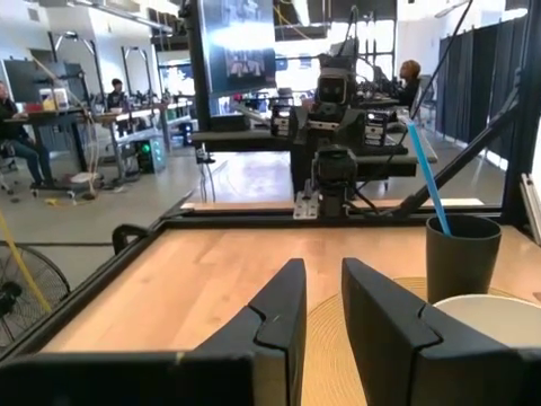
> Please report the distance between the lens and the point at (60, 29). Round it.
16 ft
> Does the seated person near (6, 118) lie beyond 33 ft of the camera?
no
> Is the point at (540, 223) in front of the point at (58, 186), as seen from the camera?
yes
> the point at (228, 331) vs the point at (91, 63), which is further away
the point at (91, 63)
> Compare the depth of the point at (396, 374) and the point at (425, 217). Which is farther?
the point at (425, 217)
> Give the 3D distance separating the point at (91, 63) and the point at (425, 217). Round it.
18 ft
